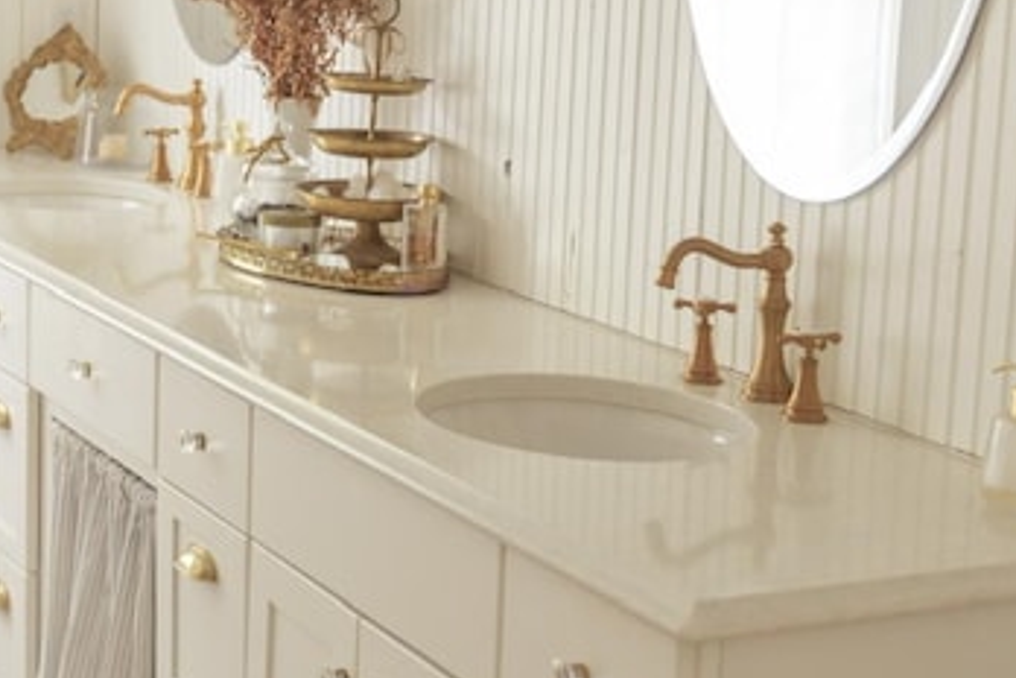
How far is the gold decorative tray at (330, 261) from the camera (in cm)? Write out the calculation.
Opposite edges: (218, 251), (443, 289)
True span ≈ 31.3 cm
Apparent span = √((443 - 218)² + (289 - 251)²) = 228 px
Focal length ≈ 2350 px
Distance from the camera = focal length · true span / apparent span = 2350 · 31.3 / 228 = 322.6 cm
